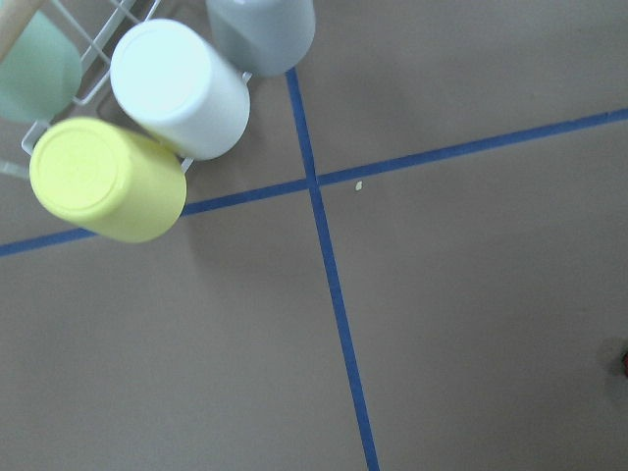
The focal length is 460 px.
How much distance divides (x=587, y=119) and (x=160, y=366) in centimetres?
43.6

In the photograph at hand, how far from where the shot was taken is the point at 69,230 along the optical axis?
412 mm

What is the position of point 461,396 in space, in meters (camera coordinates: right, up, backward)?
(0.128, -0.138, -0.396)

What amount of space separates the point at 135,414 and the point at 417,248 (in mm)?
289

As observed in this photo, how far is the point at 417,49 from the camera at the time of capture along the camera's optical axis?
16.02 inches

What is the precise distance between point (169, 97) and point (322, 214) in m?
0.174

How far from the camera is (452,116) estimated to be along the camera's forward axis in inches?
15.92

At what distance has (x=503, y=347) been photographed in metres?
0.396

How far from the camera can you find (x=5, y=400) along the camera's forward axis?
0.408 metres

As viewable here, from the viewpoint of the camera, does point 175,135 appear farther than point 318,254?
No

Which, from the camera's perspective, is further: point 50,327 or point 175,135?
point 50,327

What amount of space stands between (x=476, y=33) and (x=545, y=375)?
1.005 ft

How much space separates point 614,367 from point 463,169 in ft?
0.707

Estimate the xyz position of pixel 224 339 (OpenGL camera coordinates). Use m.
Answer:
(-0.080, -0.089, -0.404)

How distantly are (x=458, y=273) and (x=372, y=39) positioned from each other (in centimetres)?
22.1

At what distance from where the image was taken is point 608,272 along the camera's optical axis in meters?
0.396

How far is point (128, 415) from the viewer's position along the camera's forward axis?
1.327 ft

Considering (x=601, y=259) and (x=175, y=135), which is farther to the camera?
(x=601, y=259)

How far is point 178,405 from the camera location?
1.323 feet

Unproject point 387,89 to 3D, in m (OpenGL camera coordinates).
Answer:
(0.065, 0.132, -0.407)

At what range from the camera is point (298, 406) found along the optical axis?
400mm
